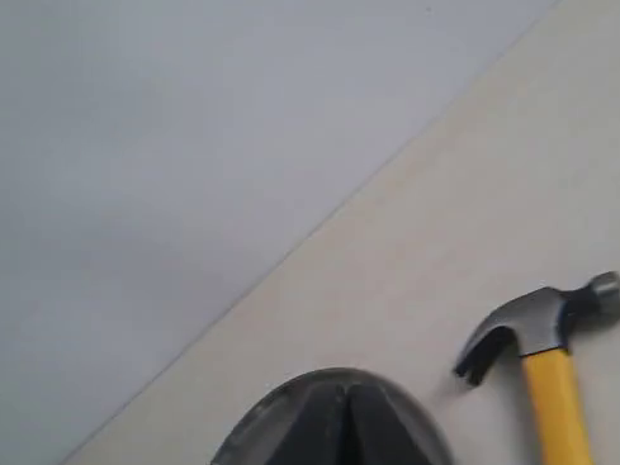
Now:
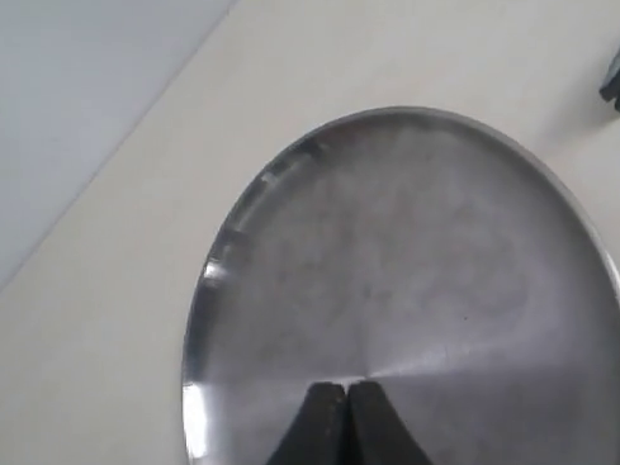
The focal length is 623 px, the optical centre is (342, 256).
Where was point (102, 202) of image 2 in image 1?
[135, 417]
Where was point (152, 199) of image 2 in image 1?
[176, 417]
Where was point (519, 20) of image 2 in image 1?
[425, 322]
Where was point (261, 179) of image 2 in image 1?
[256, 409]
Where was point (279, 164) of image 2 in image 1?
[268, 400]
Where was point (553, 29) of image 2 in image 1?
[442, 330]
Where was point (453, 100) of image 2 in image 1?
[385, 366]
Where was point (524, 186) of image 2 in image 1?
[417, 426]
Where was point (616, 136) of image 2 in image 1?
[471, 399]
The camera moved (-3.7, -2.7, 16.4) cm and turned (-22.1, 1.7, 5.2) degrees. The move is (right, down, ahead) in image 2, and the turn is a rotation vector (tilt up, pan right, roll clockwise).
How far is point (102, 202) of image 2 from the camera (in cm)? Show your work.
Same point in image 1: (135, 417)
Lens distortion: small
Without the rotation = (135, 417) rotated by (22.1, -1.7, -5.2) degrees = (125, 192)
Shift in x = 125 - 102 = 23 px
Pixels from centre = 125 - 342 = -217 px
Depth = (focal length * move right - pixels from centre * move ahead) / shift = (623 * (-3.7) - (-217) * 16.4) / 23 = (-2305.1 - (-3558.8)) / 23 = 1253.7 / 23 = 54.5 cm
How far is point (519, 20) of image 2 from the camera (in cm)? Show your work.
Same point in image 1: (425, 322)
Lens distortion: small
Without the rotation = (425, 322) rotated by (22.1, -1.7, -5.2) degrees = (403, 70)
Shift in x = 403 - 519 = -116 px
Pixels from centre = 403 - 342 = 61 px
Depth = (focal length * move right - pixels from centre * move ahead) / shift = (623 * (-3.7) - 61 * 16.4) / (-116) = (-2305.1 - 1000.4) / (-116) = -3305.5 / (-116) = 28.5 cm
